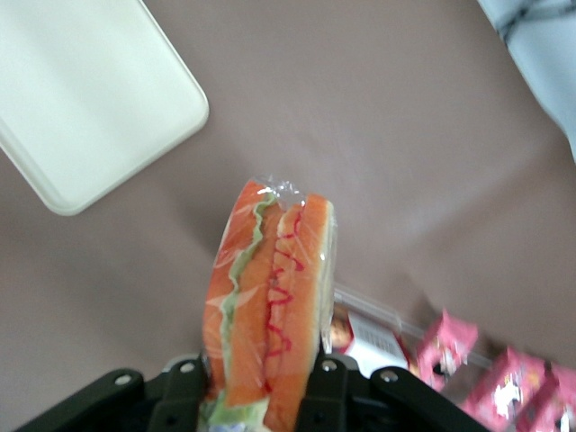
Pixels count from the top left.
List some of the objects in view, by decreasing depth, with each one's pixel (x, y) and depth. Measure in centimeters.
red and white package: [498, 399], 46.8 cm
white plastic tray: [93, 92], 45.9 cm
red and white package: [446, 345], 45.6 cm
red and white package: [373, 346], 40.7 cm

